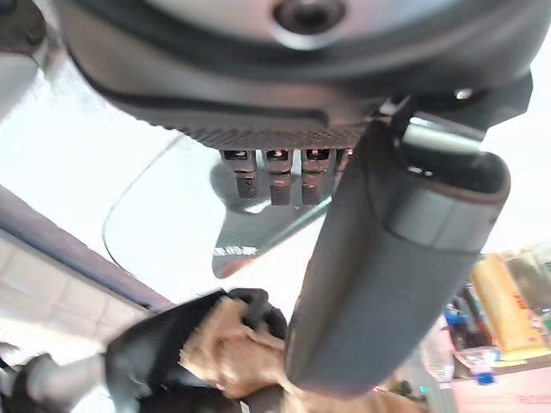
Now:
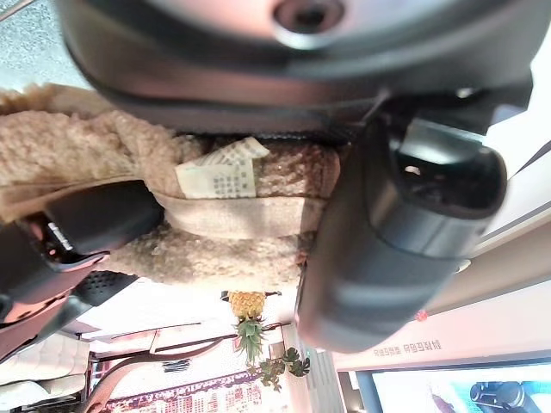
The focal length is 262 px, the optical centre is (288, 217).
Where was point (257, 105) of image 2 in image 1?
on the gripper
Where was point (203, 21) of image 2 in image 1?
on the gripper
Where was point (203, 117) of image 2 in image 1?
on the gripper
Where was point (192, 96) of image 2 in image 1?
on the gripper
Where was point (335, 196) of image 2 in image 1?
on the gripper
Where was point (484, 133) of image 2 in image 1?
on the gripper
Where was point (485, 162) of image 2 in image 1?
on the gripper
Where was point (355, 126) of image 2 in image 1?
on the gripper
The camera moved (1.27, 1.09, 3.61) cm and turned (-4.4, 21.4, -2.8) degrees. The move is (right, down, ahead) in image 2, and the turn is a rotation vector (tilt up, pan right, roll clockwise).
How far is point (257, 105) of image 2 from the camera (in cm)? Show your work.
Match in image 1: it moves with the camera, so can't triangulate
Estimated depth ≈ 5.6 cm
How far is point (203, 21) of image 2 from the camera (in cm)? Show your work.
Match in image 1: it moves with the camera, so can't triangulate
Estimated depth ≈ 4.3 cm
